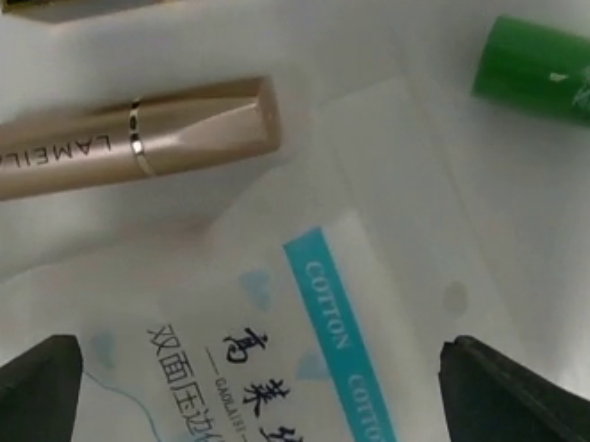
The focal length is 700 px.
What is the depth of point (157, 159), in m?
0.172
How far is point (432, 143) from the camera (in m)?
0.173
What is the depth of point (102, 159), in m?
0.175
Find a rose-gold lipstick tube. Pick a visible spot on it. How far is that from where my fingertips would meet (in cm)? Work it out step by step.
Where the fingertips would meet: pixel (258, 355), depth ~ 14.9 cm
Rose-gold lipstick tube: pixel (220, 123), depth ~ 16.6 cm
Forward = object depth - fingertip depth = 16.6 - 14.9 = 1.7 cm
Right of the fingertips ~ -0.9 cm
Down from the fingertips ~ -5.2 cm
Straight-line distance = sqrt(forward**2 + right**2 + down**2) = sqrt(1.7**2 + (-0.9)**2 + (-5.2)**2) = 5.5 cm
